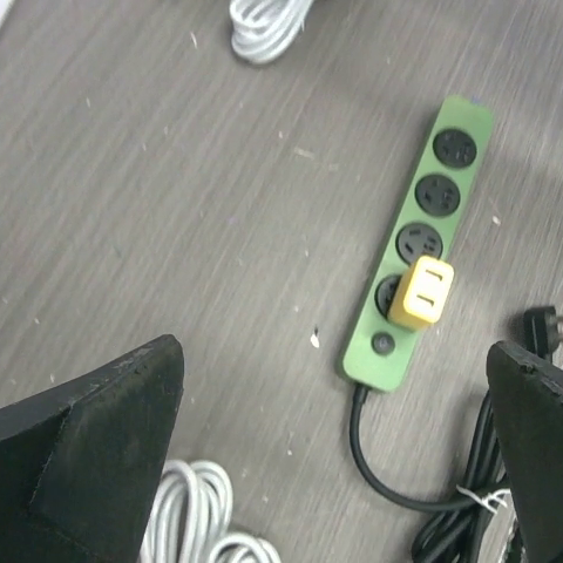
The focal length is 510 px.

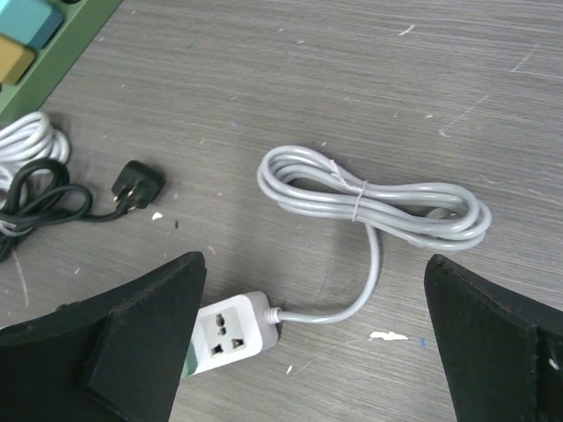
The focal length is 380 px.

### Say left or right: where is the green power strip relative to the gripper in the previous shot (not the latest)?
right

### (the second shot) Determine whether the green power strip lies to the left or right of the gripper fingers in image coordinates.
left

